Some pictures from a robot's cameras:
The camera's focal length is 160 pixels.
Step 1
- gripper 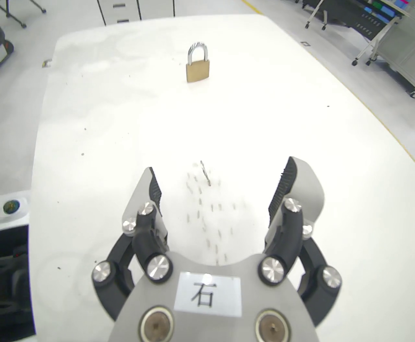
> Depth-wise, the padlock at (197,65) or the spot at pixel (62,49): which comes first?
The padlock at (197,65)
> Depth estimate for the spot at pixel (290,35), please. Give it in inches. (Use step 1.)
~83.5 in
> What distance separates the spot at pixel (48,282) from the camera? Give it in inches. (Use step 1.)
~5.6 in
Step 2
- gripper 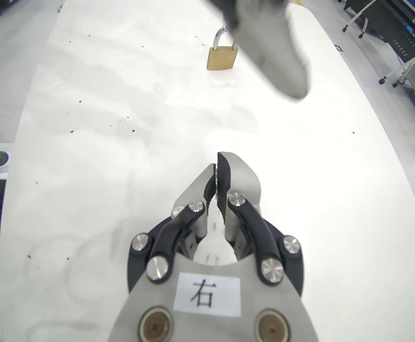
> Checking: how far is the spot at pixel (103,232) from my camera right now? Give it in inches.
~5.9 in
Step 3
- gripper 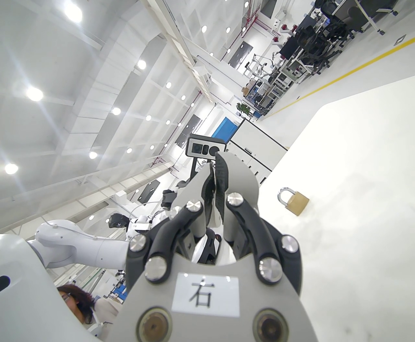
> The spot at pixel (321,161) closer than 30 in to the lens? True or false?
True
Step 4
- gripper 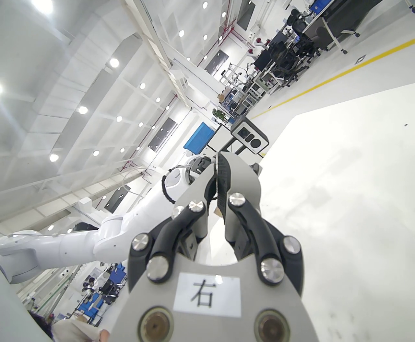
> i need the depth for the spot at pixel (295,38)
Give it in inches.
~140.0 in
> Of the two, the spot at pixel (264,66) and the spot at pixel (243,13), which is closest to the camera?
The spot at pixel (264,66)
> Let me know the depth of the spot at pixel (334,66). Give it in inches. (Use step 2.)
~12.3 in
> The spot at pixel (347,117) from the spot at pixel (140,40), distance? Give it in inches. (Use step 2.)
~15.2 in
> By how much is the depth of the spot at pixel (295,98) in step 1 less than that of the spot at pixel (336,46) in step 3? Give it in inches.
120.6 in
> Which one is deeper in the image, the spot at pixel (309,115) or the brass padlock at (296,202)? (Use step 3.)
The spot at pixel (309,115)
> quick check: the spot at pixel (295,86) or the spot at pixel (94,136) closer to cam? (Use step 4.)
The spot at pixel (295,86)
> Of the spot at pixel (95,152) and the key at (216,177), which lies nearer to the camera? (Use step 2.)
The key at (216,177)
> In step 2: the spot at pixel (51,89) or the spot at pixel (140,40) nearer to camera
The spot at pixel (51,89)
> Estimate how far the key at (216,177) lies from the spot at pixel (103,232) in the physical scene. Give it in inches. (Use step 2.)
~5.3 in
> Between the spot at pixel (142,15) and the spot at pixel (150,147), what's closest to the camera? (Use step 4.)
The spot at pixel (142,15)
